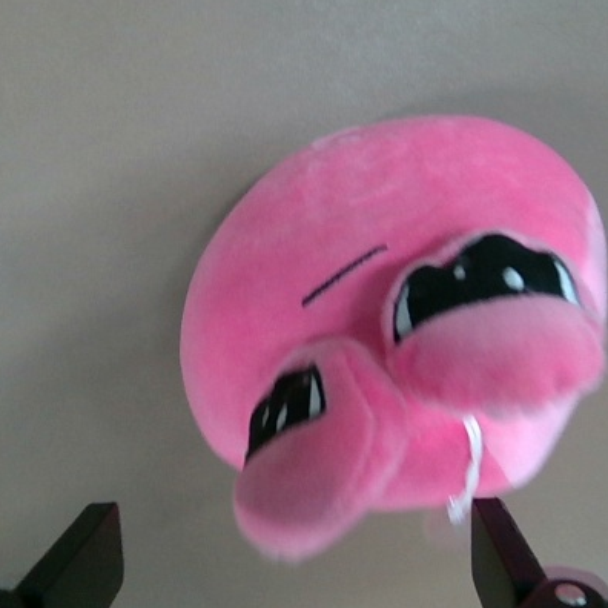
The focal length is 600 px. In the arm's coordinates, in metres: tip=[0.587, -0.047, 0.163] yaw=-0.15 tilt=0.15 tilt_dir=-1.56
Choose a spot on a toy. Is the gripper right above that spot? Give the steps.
Toy: pixel (392, 341)
Where the gripper would land: (297, 510)
Gap right in the image ≈ 0.028 m
Gap up in the image ≈ 0.043 m
Image right, in the arm's axes = (cos(yaw), sin(yaw)) = (cos(-0.15), sin(-0.15)) = (0.989, -0.149)
Image up, in the arm's axes = (-sin(yaw), cos(yaw)) = (0.149, 0.989)
Move = gap right * image right + gap up * image up = 0.028 * (0.989, -0.149) + 0.043 * (0.149, 0.989) = (0.034, 0.038) m
Goal = tip + move = (0.587, -0.047) + (0.034, 0.038) = (0.621, -0.009) m
Distance to move = sqrt(0.034^2 + 0.038^2) = 0.051 m
Lined up (within 0.02 m)? 0.051 >= 0.02, so no
